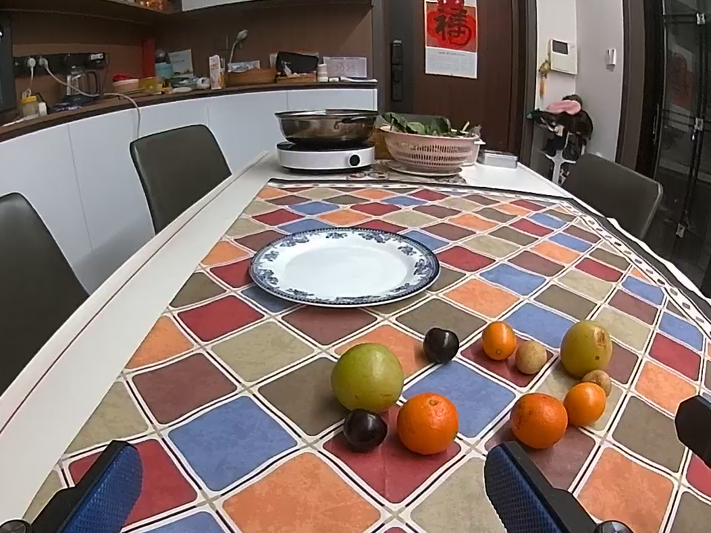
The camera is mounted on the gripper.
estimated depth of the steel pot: 88.4 cm
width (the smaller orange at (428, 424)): 3.8 cm
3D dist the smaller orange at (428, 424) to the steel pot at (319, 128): 83.2 cm
